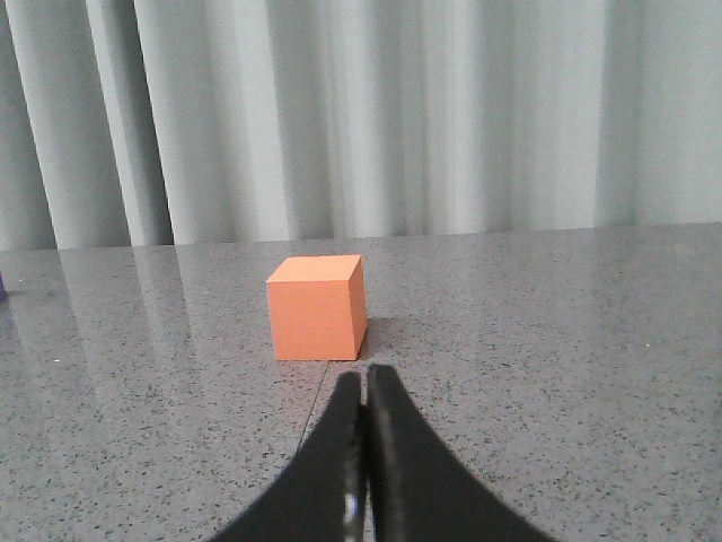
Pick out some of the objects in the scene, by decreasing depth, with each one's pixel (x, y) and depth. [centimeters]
- gray curtain: [141, 122], 74.5 cm
- orange box: [317, 304], 39.6 cm

